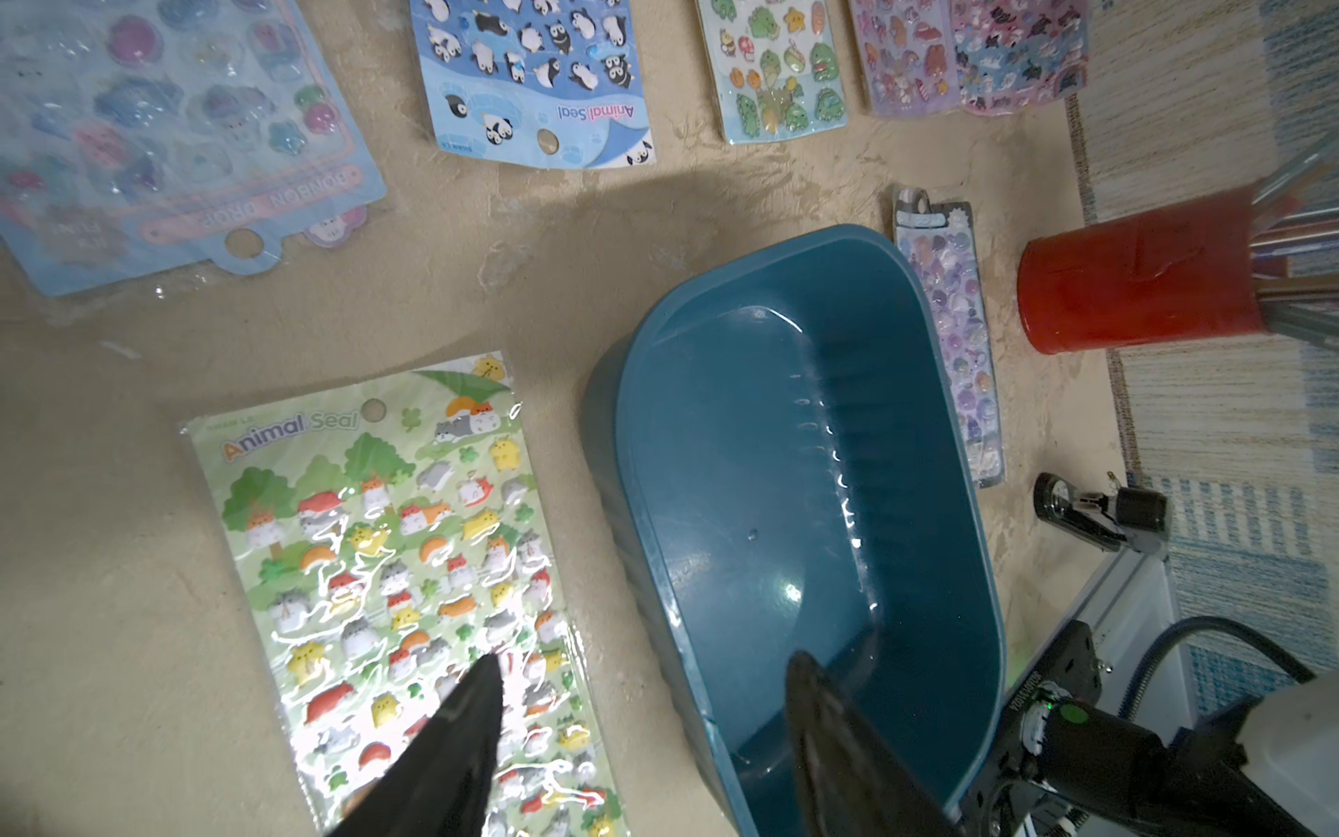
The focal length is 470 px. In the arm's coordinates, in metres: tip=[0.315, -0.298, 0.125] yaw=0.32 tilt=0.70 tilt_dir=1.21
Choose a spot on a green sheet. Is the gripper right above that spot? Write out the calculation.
Green sheet: at (392, 543)
Going straight down, the gripper lands at: (525, 555)
Error right in the picture ≈ -0.047 m
Error up in the picture ≈ 0.009 m
Picture right, in the arm's axes = (cos(yaw), sin(yaw)) = (cos(0.32), sin(0.32)) = (0.949, 0.315)
Picture up, in the arm's axes = (-sin(yaw), cos(yaw)) = (-0.315, 0.949)
Move = error right × picture right + error up × picture up = -0.047 × (0.949, 0.315) + 0.009 × (-0.315, 0.949) = (-0.047, -0.006) m
Target = tip + move = (0.315, -0.298) + (-0.047, -0.006) = (0.268, -0.304) m
Distance to move = √((-0.047)² + (-0.006)²) = 0.047 m
Lined up (within 0.02 m)? 0.047 ≥ 0.02, so no
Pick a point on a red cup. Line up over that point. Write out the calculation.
Red cup: at (1131, 275)
Going straight down, the gripper lands at: (525, 555)
Error right in the picture ≈ 0.387 m
Error up in the picture ≈ 0.144 m
Picture right, in the arm's axes = (cos(yaw), sin(yaw)) = (cos(0.32), sin(0.32)) = (0.949, 0.315)
Picture up, in the arm's axes = (-sin(yaw), cos(yaw)) = (-0.315, 0.949)
Move = error right × picture right + error up × picture up = 0.387 × (0.949, 0.315) + 0.144 × (-0.315, 0.949) = (0.322, 0.259) m
Target = tip + move = (0.315, -0.298) + (0.322, 0.259) = (0.637, -0.039) m
Distance to move = √(0.322² + 0.259²) = 0.413 m
Lined up already (within 0.02 m)? 0.413 ≥ 0.02, so no
